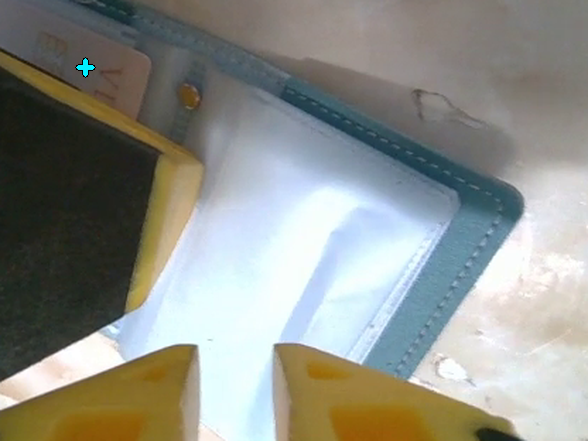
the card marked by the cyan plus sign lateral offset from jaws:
Left by 1.5 in.
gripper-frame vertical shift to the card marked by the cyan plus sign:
Up by 1.2 in.
